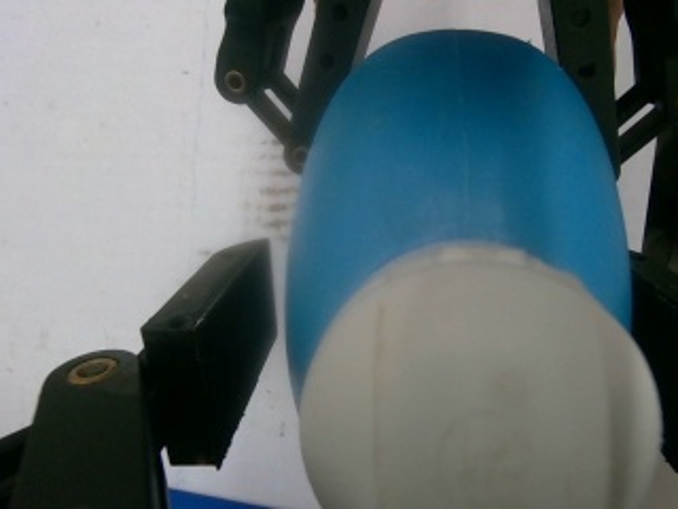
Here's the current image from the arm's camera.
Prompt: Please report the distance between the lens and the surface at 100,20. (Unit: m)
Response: That's 0.341m.

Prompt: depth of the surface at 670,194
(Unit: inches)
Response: It's roughly 15.0in from the lens.

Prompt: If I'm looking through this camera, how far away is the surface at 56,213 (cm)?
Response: I'd say 35.5cm.

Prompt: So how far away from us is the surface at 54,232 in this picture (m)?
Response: About 0.356m.

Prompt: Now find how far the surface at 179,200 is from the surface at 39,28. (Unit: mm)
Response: Straight line: 163mm.

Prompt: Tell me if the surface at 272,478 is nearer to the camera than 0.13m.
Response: no

